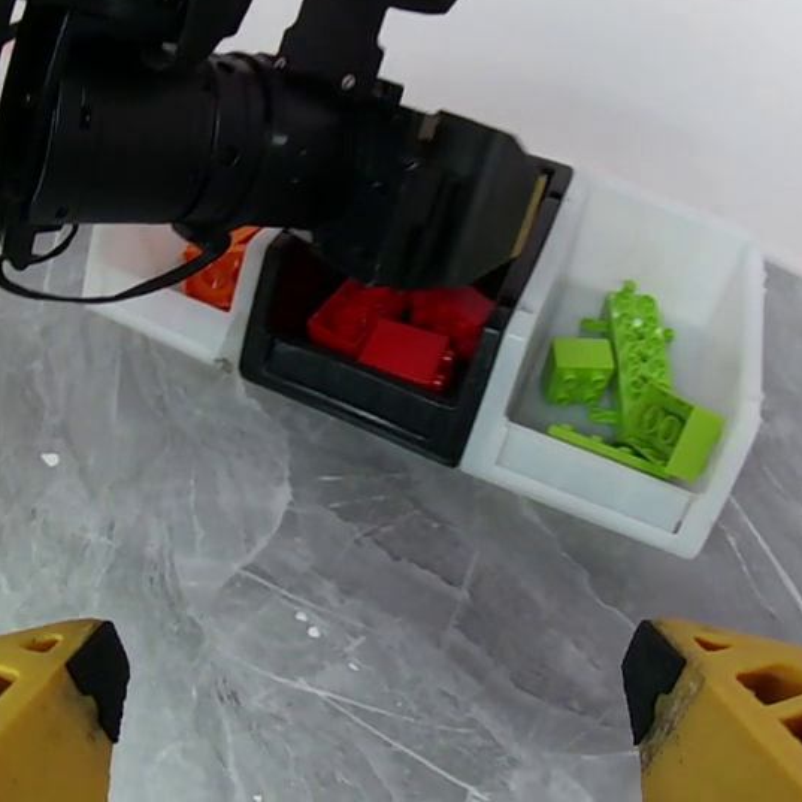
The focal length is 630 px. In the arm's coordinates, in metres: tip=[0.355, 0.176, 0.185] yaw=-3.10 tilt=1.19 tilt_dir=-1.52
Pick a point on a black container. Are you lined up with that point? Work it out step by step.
Black container: pixel (426, 421)
Spot straight below the gripper: (379, 747)
Error right in the image ≈ 0.022 m
Error up in the image ≈ 0.140 m
Image right, in the arm's axes = (cos(yaw), sin(yaw)) = (cos(-3.10), sin(-3.10)) = (-0.999, -0.042)
Image up, in the arm's axes = (-sin(yaw), cos(yaw)) = (0.042, -0.999)
Move = error right · image right + error up · image up = 0.022 · (-0.999, -0.042) + 0.140 · (0.042, -0.999) = (-0.016, -0.141) m
Goal = tip + move = (0.355, 0.176) + (-0.016, -0.141) = (0.339, 0.035) m
Distance to move = √((-0.016)² + (-0.141)²) = 0.142 m
Lined up (within 0.02 m)? 0.142 ≥ 0.02, so no
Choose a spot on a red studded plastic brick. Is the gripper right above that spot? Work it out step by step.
Red studded plastic brick: pixel (405, 353)
Spot straight below the gripper: (379, 747)
Error right in the image ≈ 0.015 m
Error up in the image ≈ 0.183 m
Image right, in the arm's axes = (cos(yaw), sin(yaw)) = (cos(-3.10), sin(-3.10)) = (-0.999, -0.042)
Image up, in the arm's axes = (-sin(yaw), cos(yaw)) = (0.042, -0.999)
Move = error right · image right + error up · image up = 0.015 · (-0.999, -0.042) + 0.183 · (0.042, -0.999) = (-0.007, -0.183) m
Goal = tip + move = (0.355, 0.176) + (-0.007, -0.183) = (0.348, -0.007) m
Distance to move = √((-0.007)² + (-0.183)²) = 0.183 m
Lined up (within 0.02 m)? 0.183 ≥ 0.02, so no
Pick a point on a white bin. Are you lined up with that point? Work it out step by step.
White bin: pixel (696, 265)
Spot straight below the gripper: (379, 747)
Error right in the image ≈ 0.192 m
Error up in the image ≈ 0.236 m
Image right, in the arm's axes = (cos(yaw), sin(yaw)) = (cos(-3.10), sin(-3.10)) = (-0.999, -0.042)
Image up, in the arm's axes = (-sin(yaw), cos(yaw)) = (0.042, -0.999)
Move = error right · image right + error up · image up = 0.192 · (-0.999, -0.042) + 0.236 · (0.042, -0.999) = (-0.182, -0.244) m
Goal = tip + move = (0.355, 0.176) + (-0.182, -0.244) = (0.173, -0.068) m
Distance to move = √((-0.182)² + (-0.244)²) = 0.304 m
Lined up (within 0.02 m)? 0.304 ≥ 0.02, so no
